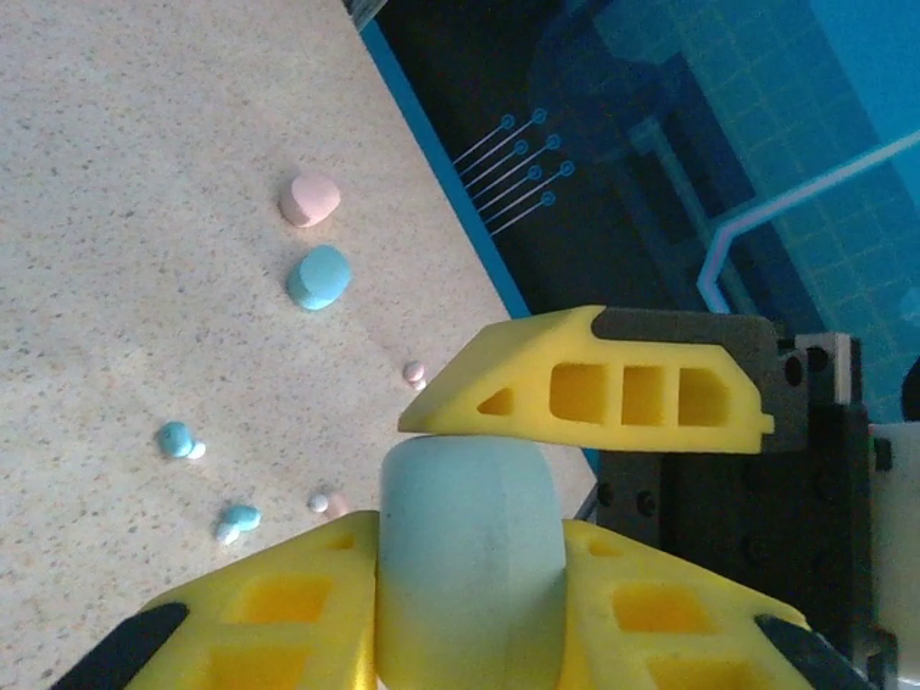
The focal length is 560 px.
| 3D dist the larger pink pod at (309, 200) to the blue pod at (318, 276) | 3.0 inches |
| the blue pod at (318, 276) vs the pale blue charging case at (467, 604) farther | the blue pod |
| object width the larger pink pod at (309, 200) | 2.2 inches |
